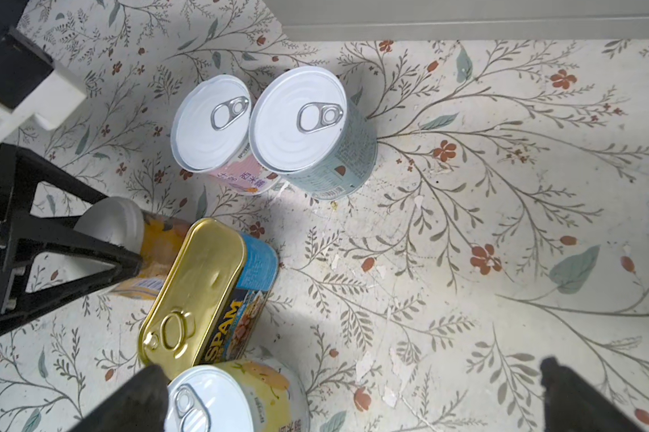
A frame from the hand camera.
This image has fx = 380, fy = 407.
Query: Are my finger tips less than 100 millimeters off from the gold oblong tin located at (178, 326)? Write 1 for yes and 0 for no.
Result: 0
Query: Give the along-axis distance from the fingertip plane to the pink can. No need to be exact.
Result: 206 millimeters more.
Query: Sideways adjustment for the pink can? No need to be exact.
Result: Estimate: 108 millimeters to the left.
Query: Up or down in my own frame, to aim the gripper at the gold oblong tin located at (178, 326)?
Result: It's down in the gripper's frame.
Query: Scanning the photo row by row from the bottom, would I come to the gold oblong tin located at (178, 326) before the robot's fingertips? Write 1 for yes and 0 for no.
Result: 0.
